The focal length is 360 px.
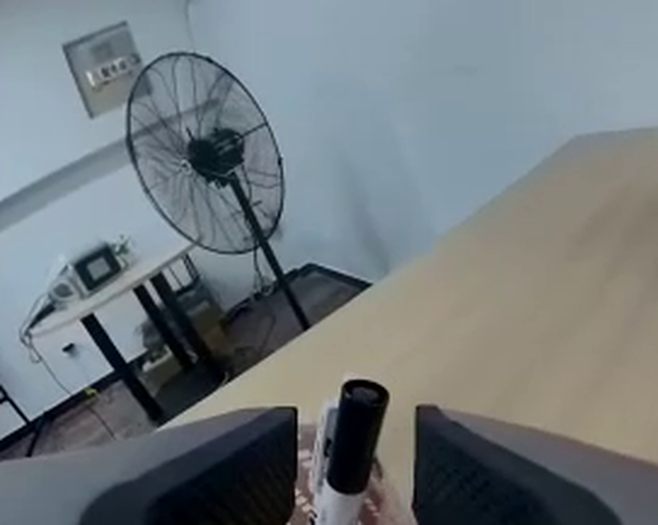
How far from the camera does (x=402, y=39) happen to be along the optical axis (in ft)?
3.119

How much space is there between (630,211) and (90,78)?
2814 millimetres

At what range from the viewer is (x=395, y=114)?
1.166 m

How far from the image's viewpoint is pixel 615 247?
303mm

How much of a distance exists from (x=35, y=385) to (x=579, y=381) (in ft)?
10.276

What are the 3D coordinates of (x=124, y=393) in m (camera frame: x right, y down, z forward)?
(-1.363, 0.886, 2.245)

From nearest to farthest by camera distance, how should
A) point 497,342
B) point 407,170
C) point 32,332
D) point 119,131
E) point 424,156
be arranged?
point 497,342, point 424,156, point 407,170, point 32,332, point 119,131

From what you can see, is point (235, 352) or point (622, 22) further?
point (235, 352)

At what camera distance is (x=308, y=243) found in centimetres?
262.8

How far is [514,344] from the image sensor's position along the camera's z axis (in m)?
0.270

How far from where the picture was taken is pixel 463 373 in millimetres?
270

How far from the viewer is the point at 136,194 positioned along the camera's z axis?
7.717 feet

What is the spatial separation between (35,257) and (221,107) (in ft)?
6.162

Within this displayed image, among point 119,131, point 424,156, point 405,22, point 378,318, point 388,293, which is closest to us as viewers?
point 378,318

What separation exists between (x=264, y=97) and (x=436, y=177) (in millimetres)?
1257

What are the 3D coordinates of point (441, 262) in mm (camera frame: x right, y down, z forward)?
(143, 1, 451)

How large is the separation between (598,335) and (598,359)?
0.085 ft

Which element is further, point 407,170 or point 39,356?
point 39,356

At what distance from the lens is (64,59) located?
1.915 metres

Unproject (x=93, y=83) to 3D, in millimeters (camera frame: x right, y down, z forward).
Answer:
(-1592, -1151, 2039)

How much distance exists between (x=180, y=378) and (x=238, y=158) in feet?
4.815

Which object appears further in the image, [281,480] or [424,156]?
[424,156]

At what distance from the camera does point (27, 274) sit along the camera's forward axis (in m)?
2.098
